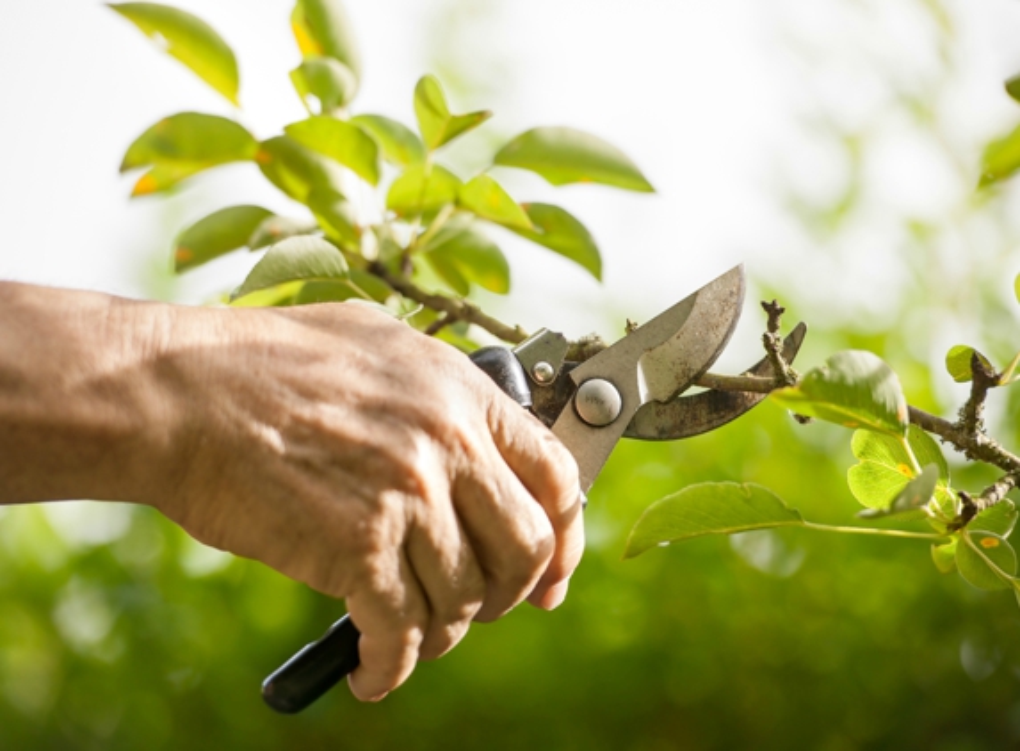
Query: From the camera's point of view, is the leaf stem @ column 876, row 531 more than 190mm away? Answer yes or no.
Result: Yes.
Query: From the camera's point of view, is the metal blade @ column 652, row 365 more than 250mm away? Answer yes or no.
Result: Yes.
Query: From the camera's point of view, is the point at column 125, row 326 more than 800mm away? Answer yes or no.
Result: No.
